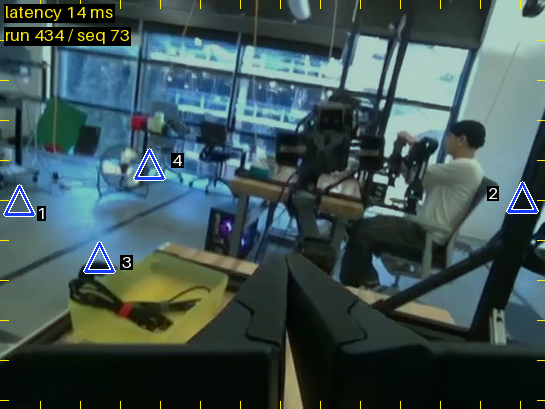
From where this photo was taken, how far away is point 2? 0.7 meters
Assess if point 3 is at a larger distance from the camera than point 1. No
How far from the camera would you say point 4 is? 5.3 meters
